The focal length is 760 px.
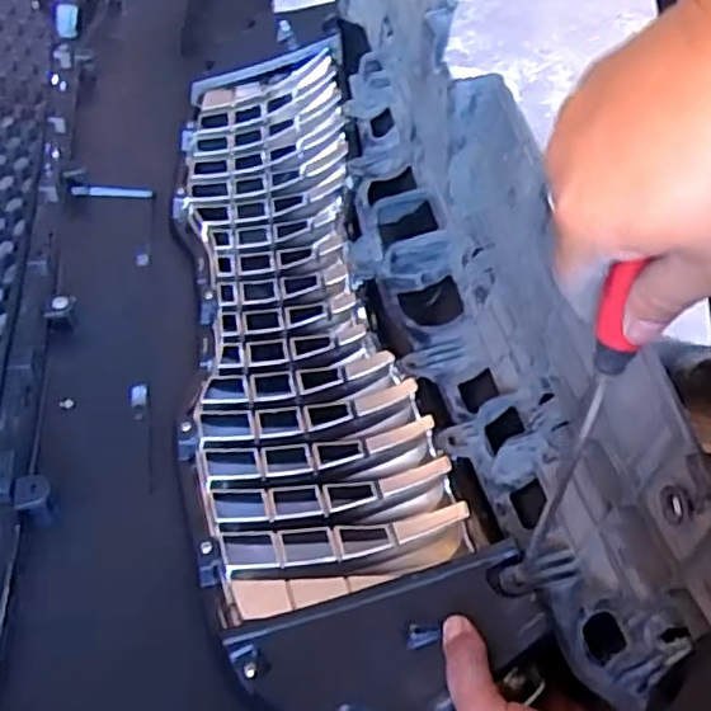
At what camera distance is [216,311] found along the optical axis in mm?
706

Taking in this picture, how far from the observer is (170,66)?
101.4cm

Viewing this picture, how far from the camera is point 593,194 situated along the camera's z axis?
24.8cm

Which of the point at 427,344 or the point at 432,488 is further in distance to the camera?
the point at 427,344

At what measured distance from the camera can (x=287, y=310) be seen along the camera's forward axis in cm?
70.2

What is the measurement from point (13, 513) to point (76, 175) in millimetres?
412

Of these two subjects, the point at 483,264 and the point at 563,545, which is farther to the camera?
the point at 483,264

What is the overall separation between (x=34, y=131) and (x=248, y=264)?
0.31 metres

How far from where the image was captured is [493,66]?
3.727 feet

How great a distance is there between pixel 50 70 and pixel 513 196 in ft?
2.20

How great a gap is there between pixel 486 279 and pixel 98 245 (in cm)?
43.3

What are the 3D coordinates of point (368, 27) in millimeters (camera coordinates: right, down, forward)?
(16, -383, 884)

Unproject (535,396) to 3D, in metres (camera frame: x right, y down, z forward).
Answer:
(0.118, 0.027, 0.496)

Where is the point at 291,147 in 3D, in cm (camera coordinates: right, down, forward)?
(-7.2, -23.3, 84.8)

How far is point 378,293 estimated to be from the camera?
2.228 ft

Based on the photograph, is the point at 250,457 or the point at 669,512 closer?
the point at 669,512

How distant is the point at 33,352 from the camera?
2.135 ft

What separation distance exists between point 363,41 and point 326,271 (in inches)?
13.13

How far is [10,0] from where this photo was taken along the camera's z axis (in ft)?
3.08

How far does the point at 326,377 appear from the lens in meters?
0.64

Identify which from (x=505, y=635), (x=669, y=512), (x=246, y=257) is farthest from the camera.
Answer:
(x=246, y=257)

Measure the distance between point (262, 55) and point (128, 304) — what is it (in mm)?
368

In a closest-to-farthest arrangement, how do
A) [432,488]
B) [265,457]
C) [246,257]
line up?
[432,488], [265,457], [246,257]
